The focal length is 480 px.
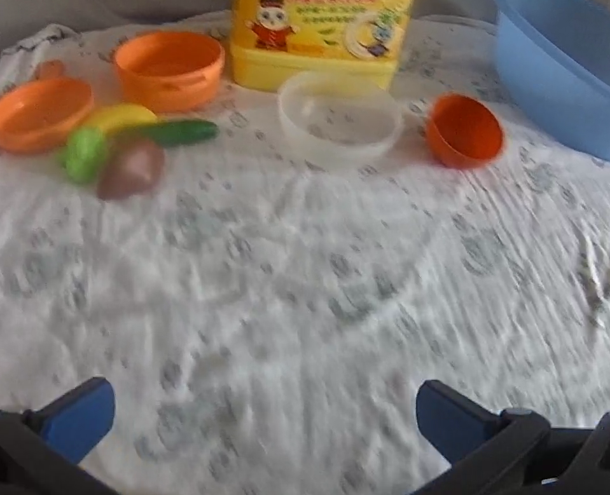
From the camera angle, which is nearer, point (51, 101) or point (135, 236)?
point (135, 236)

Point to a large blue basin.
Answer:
(589, 64)

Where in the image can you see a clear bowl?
[338,128]

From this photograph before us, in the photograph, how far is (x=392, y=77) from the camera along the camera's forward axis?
44.7 cm

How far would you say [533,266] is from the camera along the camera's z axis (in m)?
0.314

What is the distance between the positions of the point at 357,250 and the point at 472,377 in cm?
10.6

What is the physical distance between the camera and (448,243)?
1.029 ft

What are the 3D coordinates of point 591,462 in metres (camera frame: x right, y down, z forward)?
(0.054, 0.038, 0.068)

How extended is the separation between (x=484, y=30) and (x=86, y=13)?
1.528 feet

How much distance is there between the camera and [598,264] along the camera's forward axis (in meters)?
0.327

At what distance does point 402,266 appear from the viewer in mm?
294

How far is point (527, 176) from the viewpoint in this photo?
38.1 centimetres

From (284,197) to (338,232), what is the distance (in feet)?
0.145

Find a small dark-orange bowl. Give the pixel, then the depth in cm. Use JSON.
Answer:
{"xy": [465, 131], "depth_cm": 36.9}

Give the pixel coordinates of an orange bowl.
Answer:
[170,67]

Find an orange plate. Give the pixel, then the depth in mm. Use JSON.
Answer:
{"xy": [39, 115], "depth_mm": 340}

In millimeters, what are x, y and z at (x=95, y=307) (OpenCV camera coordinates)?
(-117, 33, 244)

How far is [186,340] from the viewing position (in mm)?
240

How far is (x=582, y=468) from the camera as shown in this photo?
0.067 meters

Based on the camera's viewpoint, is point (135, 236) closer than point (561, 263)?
Yes

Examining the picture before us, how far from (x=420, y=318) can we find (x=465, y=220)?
0.324ft

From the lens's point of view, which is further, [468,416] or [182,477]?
[182,477]
